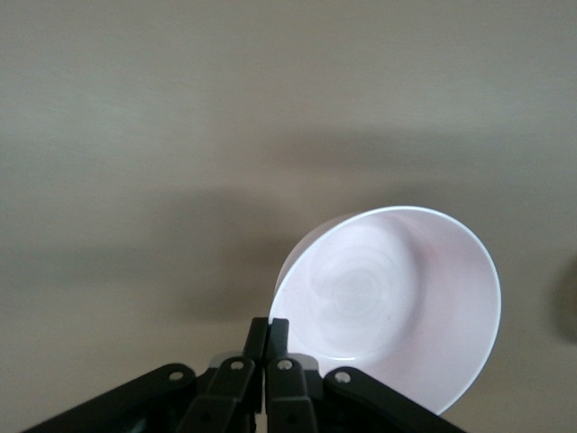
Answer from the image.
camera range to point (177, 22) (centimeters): 25.4
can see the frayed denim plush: no
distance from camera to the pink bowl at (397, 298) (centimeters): 22.2
